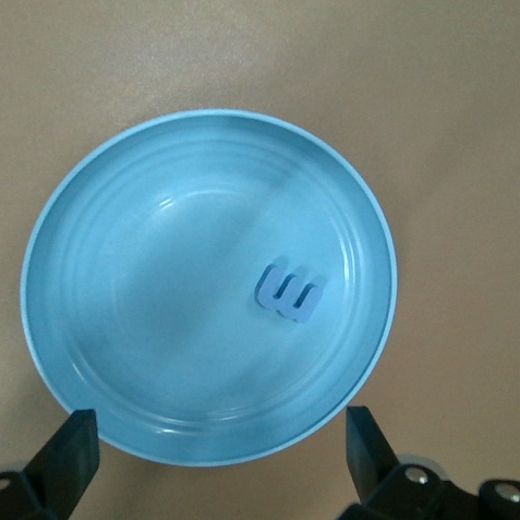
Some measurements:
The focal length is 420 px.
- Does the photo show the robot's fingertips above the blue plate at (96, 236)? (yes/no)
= no
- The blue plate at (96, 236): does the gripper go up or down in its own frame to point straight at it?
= up
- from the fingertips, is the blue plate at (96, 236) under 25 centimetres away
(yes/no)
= yes
